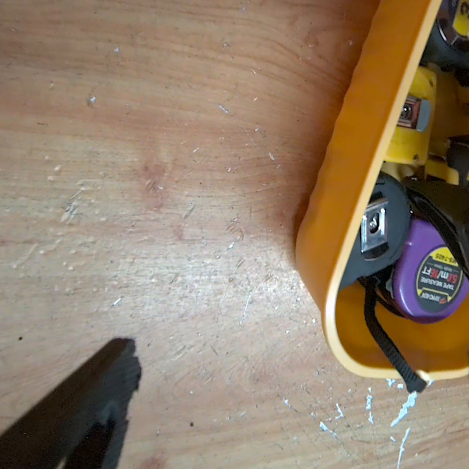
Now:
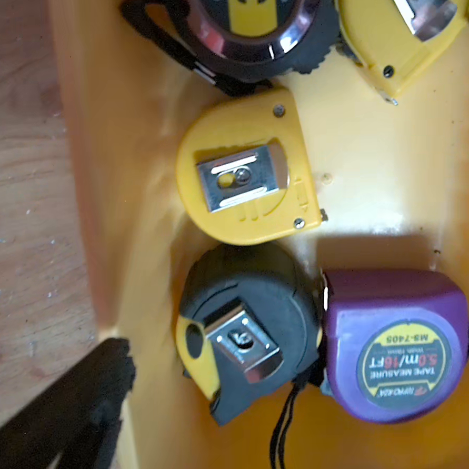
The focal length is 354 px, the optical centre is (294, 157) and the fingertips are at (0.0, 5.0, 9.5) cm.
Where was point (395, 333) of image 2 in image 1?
[441, 253]
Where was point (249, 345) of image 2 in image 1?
[374, 230]
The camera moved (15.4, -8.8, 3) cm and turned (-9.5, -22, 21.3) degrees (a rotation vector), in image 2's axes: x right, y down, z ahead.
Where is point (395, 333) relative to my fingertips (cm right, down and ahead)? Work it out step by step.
Same point in image 1: (441, 253)
Lens distortion: small
With the camera's turn undone = (441, 253) rotated by (9.5, 22, -21.3) degrees = (658, 106)
Shift in x = 658 − 395 = 263 px
Pixels from centre = 658 − 294 = 364 px
Depth = (focal length × move right − pixels from centre × move ahead) ÷ shift = (354 × 15.4 − 364 × 3) ÷ 263 = (5451.6 − 1092) ÷ 263 = 4359.6 ÷ 263 = 16.6 cm
Right of the camera ≈ 4.7 cm
Down from the camera ≈ 7.8 cm
Offset = (right, down, depth) − fingertips = (4.7, 7.8, 16.6) − (0.0, 5.0, 9.5) = (4.7, 2.8, 7.1) cm
Between the fingers? no
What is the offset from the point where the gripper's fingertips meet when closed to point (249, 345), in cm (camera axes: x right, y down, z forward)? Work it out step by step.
Same point in image 1: (374, 230)
Lens distortion: small
With the camera's turn undone = (374, 230) rotated by (9.5, 22, -21.3) degrees = (549, 111)
Shift in x = 549 − 249 = 300 px
Pixels from centre = 549 − 294 = 255 px
Depth = (focal length × move right − pixels from centre × move ahead) ÷ shift = (354 × 15.4 − 255 × 3) ÷ 300 = (5451.6 − 765) ÷ 300 = 4686.6 ÷ 300 = 15.6 cm
Right of the camera ≈ -2.0 cm
Down from the camera ≈ 7.8 cm
Offset = (right, down, depth) − fingertips = (-2.0, 7.8, 15.6) − (0.0, 5.0, 9.5) = (-2.0, 2.8, 6.1) cm
Between the fingers? no
